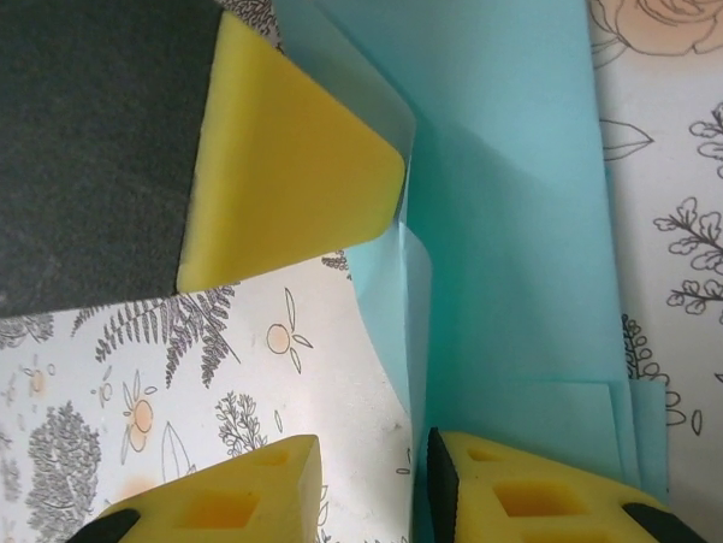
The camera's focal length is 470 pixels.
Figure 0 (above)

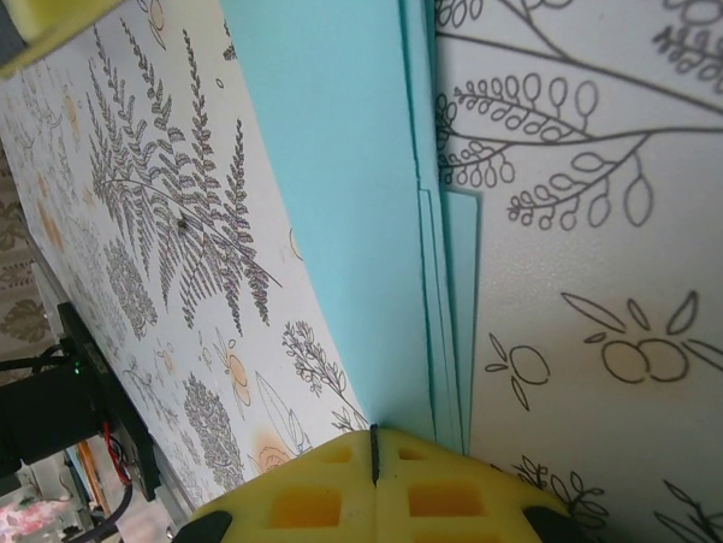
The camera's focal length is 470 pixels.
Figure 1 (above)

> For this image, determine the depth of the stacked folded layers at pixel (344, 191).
Close to 8.0 cm.
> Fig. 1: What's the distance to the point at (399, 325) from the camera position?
About 7.8 cm from the camera.
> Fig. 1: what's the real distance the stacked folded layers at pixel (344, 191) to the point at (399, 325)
I'd say 2.4 cm.
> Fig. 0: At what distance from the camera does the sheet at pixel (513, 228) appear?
I'd estimate 9.2 cm.
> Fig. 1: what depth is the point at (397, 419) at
I'd estimate 8.7 cm.
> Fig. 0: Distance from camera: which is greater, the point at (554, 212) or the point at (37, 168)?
The point at (554, 212), by depth.
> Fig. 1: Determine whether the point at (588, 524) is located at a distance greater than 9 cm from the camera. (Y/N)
N
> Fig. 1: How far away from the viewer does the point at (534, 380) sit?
Looks like 6.2 cm.
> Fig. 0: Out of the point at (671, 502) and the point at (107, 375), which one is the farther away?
The point at (107, 375) is farther.
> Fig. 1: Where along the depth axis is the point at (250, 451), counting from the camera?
Estimated at 16.1 cm.
